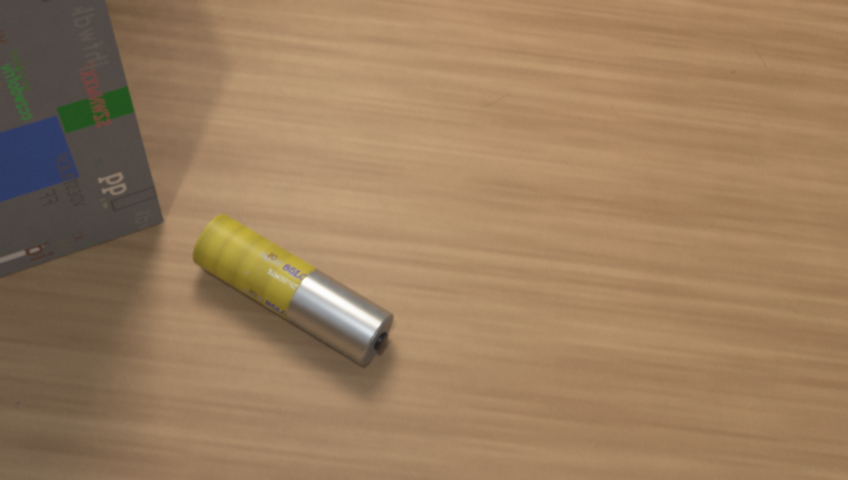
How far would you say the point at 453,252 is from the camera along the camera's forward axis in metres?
0.286

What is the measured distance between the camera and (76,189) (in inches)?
10.10

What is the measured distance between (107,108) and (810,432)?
181 millimetres

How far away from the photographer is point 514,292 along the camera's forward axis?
28.2 cm

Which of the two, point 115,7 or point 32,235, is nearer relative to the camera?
point 32,235

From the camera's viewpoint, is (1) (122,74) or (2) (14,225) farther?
(2) (14,225)

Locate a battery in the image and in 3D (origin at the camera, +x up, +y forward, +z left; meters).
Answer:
(293, 288), at (-0.011, 0.262, 0.031)

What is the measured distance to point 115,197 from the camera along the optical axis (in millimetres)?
266

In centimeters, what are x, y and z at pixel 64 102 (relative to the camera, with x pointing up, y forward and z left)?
(2.9, 23.0, 7.5)

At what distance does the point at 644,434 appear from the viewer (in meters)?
0.265

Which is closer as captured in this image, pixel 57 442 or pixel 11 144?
pixel 11 144

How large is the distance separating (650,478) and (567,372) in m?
0.032

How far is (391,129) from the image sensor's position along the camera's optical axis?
0.304 metres

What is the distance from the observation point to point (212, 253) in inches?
10.52

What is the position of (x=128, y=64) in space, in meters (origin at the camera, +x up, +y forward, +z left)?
(0.049, 0.308, 0.082)

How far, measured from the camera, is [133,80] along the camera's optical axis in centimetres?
30.6

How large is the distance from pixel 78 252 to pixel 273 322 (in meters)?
0.053
